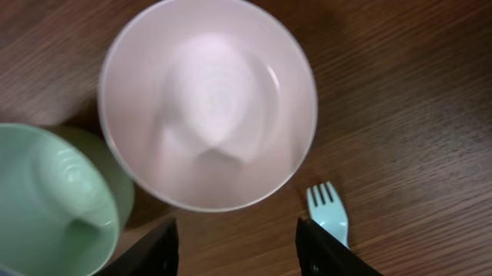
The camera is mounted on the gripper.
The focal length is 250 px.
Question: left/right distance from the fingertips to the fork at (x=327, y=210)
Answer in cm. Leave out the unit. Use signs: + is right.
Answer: +6.4

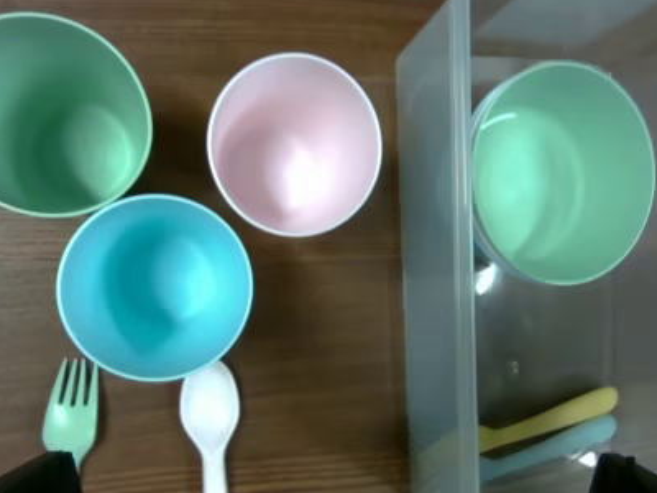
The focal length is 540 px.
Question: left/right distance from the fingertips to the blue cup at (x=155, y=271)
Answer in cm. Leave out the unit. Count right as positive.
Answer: -9.8

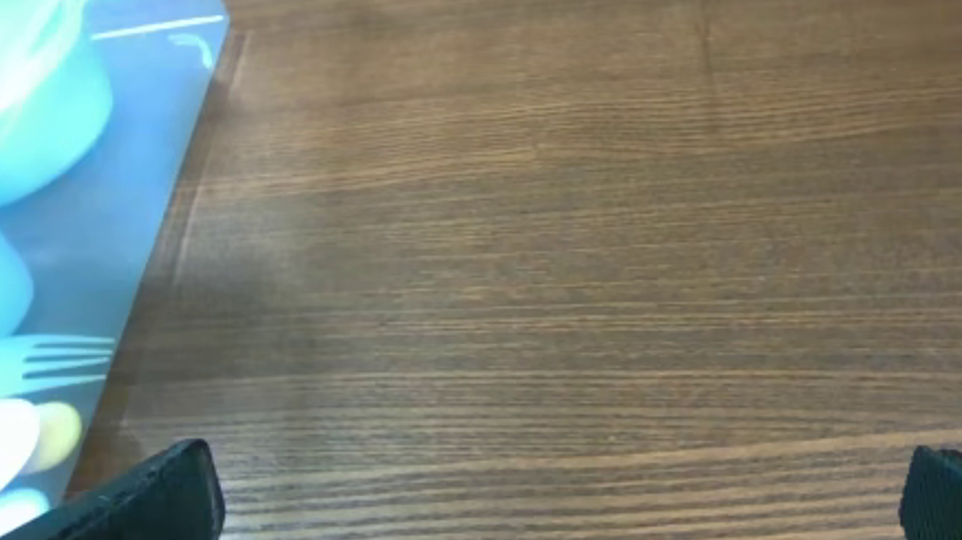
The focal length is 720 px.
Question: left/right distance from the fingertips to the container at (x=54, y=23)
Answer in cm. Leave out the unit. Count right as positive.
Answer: -17.3

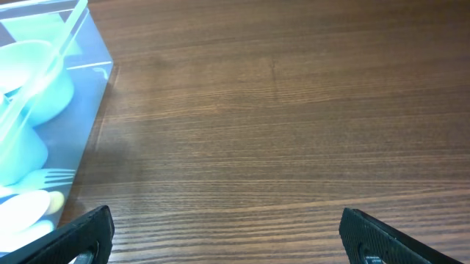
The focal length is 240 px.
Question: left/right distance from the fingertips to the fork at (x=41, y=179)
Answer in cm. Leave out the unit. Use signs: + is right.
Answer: -18.2

